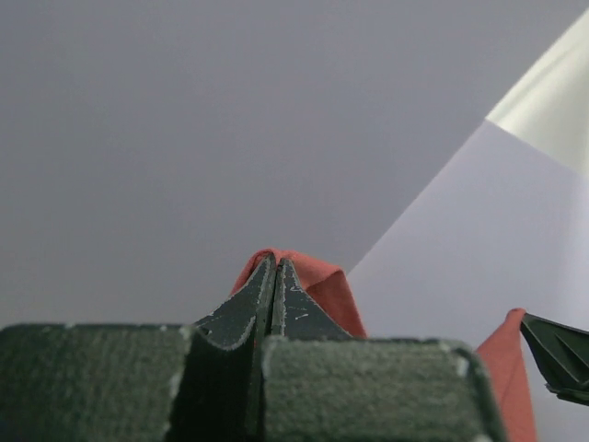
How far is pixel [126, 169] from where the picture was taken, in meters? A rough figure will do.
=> 0.50 m.
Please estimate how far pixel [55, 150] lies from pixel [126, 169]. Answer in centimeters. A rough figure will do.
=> My estimate is 9 cm.
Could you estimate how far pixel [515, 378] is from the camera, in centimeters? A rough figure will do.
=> It's 37 cm away.
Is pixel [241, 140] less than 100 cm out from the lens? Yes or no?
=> yes
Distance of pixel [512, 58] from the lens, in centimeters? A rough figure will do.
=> Maybe 76 cm.
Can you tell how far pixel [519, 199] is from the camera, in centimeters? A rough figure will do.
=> I'd say 79 cm.
